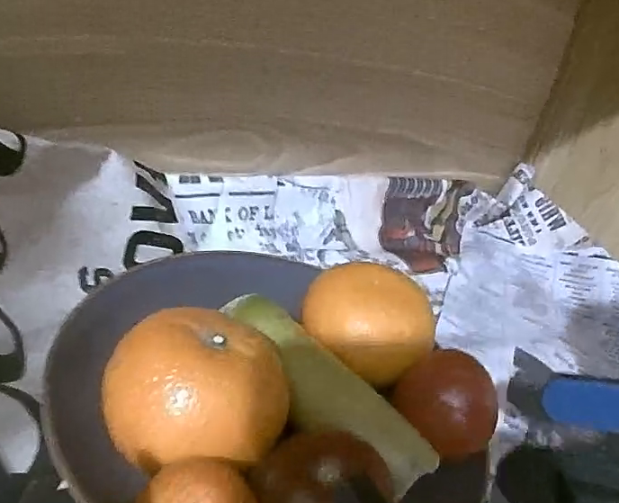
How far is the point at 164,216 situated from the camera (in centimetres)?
30.8

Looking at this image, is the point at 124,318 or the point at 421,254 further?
the point at 421,254

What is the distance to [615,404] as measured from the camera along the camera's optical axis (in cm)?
16.9

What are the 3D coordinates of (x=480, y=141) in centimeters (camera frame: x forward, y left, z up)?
(44.8, -14.7, 9.5)

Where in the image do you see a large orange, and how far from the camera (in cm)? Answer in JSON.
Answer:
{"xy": [195, 387], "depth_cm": 16.6}

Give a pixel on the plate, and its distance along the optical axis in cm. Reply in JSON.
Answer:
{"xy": [92, 337], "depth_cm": 22.0}

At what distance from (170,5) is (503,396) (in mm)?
278

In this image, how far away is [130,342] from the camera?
17.6cm

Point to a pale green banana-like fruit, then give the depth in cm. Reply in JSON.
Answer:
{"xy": [335, 391], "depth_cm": 20.7}

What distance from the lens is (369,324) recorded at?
0.237 meters

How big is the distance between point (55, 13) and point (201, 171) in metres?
0.136

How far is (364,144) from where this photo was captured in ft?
1.291

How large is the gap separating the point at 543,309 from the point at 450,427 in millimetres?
229

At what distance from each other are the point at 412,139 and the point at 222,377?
0.292 metres

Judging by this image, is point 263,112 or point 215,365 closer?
point 215,365

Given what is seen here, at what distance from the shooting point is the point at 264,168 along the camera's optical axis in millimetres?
363

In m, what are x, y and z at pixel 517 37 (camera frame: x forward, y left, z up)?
(0.398, -0.171, 0.172)

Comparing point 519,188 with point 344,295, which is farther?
point 519,188

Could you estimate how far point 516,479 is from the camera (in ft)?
0.455

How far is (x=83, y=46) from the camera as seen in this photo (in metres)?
0.259

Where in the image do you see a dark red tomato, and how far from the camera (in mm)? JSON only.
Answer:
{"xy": [312, 495], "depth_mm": 155}
